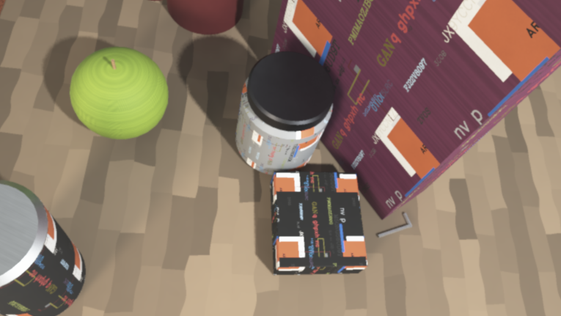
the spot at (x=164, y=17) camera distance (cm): 51.6
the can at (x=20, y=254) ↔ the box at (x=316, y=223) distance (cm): 22.0
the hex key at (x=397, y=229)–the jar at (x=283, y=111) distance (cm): 16.4
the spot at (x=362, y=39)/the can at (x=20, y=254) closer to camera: can at (x=20, y=254)
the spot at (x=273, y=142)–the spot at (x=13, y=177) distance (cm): 22.1
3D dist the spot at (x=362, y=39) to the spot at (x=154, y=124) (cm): 19.3
